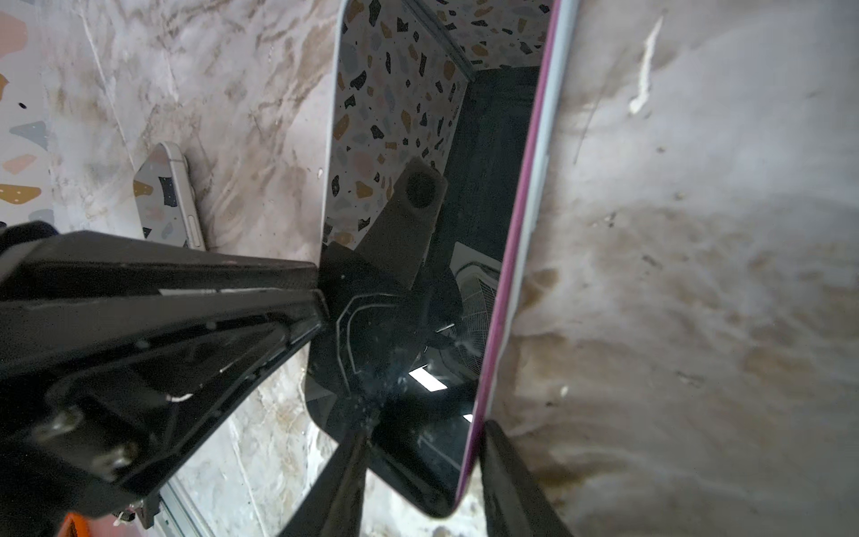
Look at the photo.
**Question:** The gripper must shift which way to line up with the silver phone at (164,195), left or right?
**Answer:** left

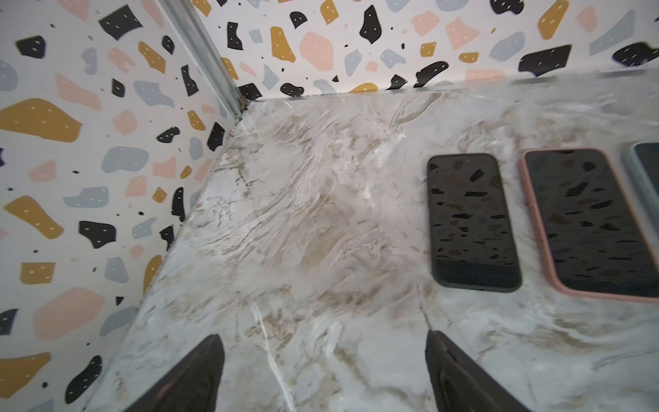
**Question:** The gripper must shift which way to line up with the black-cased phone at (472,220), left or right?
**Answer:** right

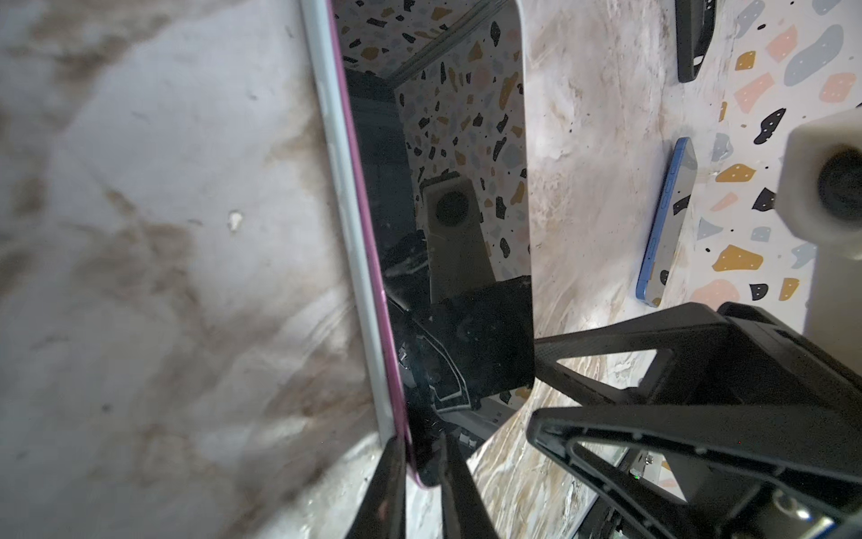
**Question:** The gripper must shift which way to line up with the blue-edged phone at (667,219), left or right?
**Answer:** right

